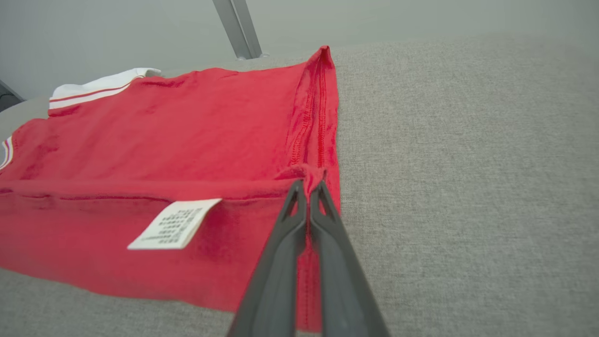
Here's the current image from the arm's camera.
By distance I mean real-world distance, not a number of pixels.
<question>Between point <252, 157> and point <130, 68>, how far is it? A rough figure will do. Tell me briefly.</question>
<answer>Going straight from point <130, 68> to point <252, 157> covers 0.76 meters.</answer>
<question>Distance of point <513, 188> from the lens? A rough figure will do. Tell me briefly.</question>
<answer>The distance from the camera to point <513, 188> is 0.15 meters.</answer>
<question>Which is at a greater distance from the camera, point <377, 163> or point <156, 171>? Answer in a sentence.</question>
<answer>Measured from the camera, the farther of point <377, 163> and point <156, 171> is point <156, 171>.</answer>
<question>Is point <130, 68> located more distant from the camera compared to point <254, 201>? Return a boolean.</question>
<answer>True</answer>
<question>How far would I have to move to get from point <254, 201> to point <377, 163> in a straight line? A rough figure will do. Answer in a sentence.</question>
<answer>In the real scene, point <254, 201> and point <377, 163> are separated by 0.10 meters, point to point.</answer>
<question>Need depth of point <252, 157> from the camera. A rough figure will do. Answer in a sentence.</question>
<answer>Relative to the camera, point <252, 157> sits at a depth of 0.20 meters.</answer>
<question>please estimate depth for point <429, 161>
A rough figure will do. Tell me briefly.</question>
<answer>The depth of point <429, 161> is 0.17 meters.</answer>
